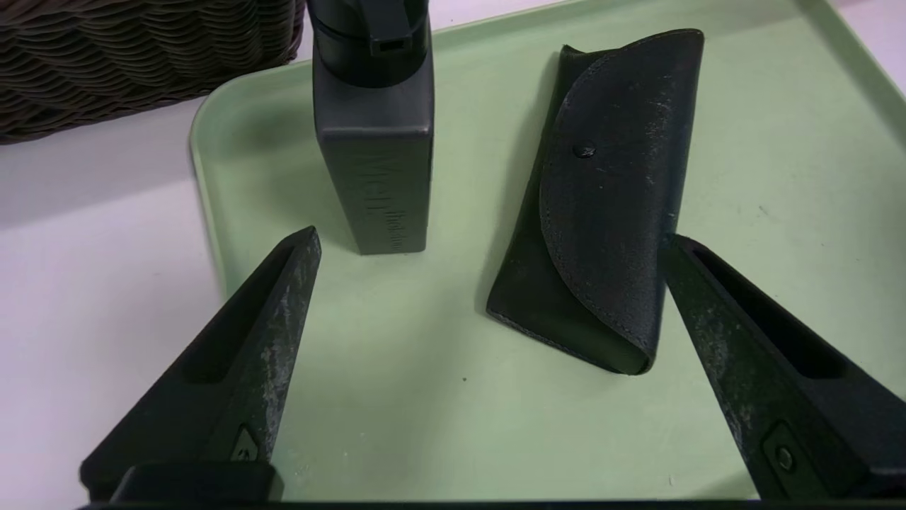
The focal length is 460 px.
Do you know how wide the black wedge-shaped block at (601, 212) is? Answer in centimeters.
6.6 centimeters.
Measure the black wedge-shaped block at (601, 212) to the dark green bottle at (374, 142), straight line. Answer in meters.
0.109 meters.
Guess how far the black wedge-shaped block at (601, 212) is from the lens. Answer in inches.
7.6 inches.
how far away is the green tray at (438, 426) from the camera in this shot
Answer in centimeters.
19.7 centimeters.
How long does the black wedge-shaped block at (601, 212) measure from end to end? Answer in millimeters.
152 millimeters.
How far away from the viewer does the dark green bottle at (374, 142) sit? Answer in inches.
5.0 inches.
